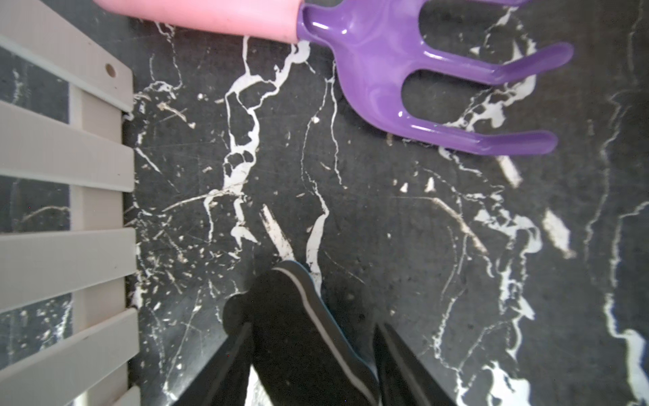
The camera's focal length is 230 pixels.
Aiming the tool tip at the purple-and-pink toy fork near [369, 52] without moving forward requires 2 centimeters right and 10 centimeters up.
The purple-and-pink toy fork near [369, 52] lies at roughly 10 centimeters from the camera.
